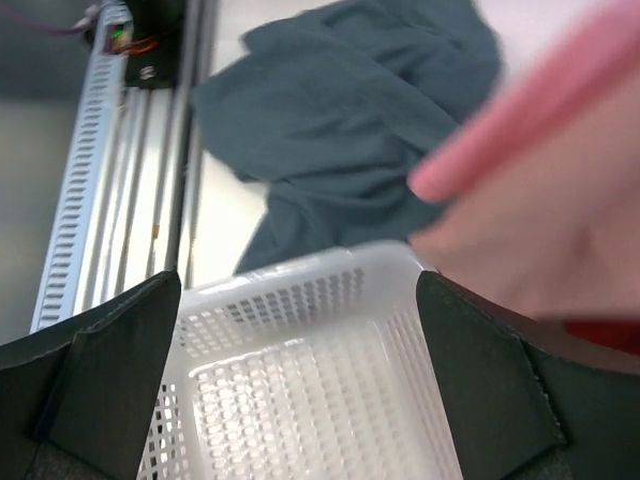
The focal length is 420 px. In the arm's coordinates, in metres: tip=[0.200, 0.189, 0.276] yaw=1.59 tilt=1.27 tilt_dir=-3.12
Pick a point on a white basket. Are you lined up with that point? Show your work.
White basket: pixel (300, 377)
Going straight down, the gripper lands at: (304, 358)
Error right in the image ≈ -0.003 m
Error up in the image ≈ -0.017 m
Image right, in the arm's axes = (cos(yaw), sin(yaw)) = (cos(1.59), sin(1.59)) = (-0.019, 1.000)
Image up, in the arm's axes = (-sin(yaw), cos(yaw)) = (-1.000, -0.019)
Move = error right × image right + error up × image up = -0.003 × (-0.019, 1.000) + (-0.017) × (-1.000, -0.019) = (0.017, -0.003) m
New position = tip + move = (0.200, 0.189) + (0.017, -0.003) = (0.217, 0.186) m
Distance to move = √(0.017² + (-0.003)²) = 0.017 m
Lined up (within 0.02 m)? 0.017 < 0.02, so yes
